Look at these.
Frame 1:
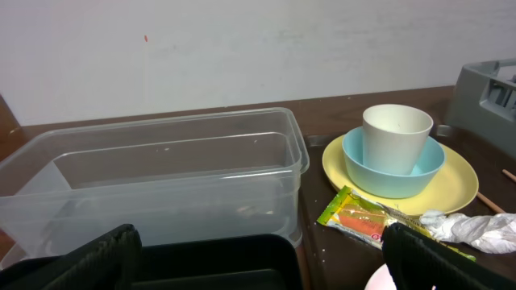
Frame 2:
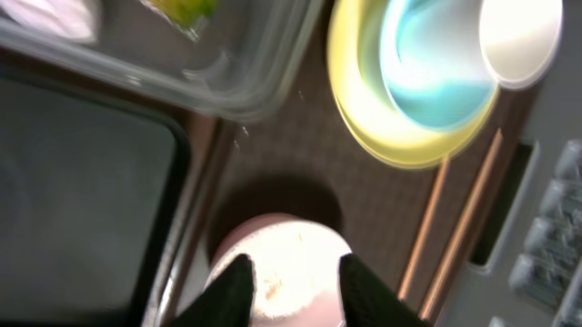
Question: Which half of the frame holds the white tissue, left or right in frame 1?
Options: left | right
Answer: right

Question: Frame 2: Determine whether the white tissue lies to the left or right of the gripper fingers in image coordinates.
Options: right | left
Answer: left

